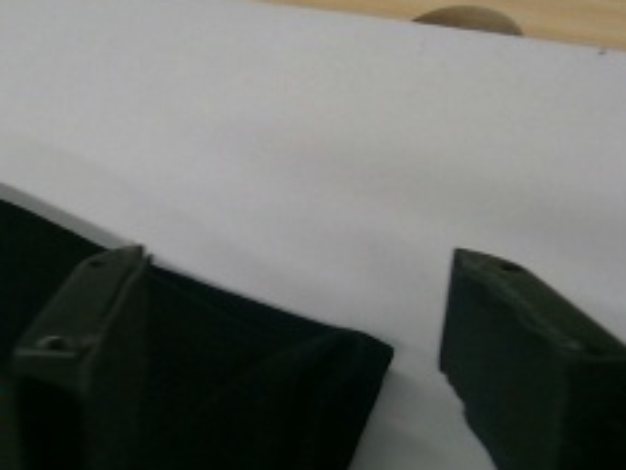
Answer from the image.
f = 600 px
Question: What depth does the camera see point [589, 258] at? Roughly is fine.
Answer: around 17 cm

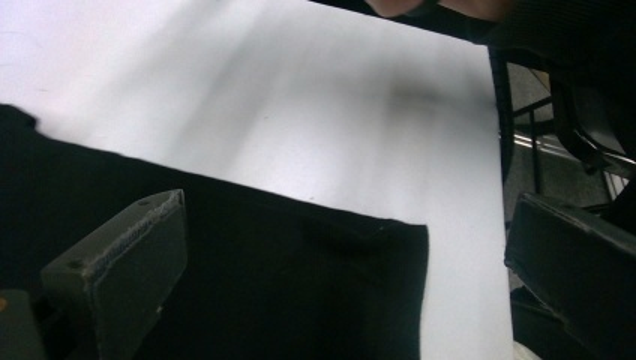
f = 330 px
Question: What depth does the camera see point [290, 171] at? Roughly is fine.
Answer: around 20 cm

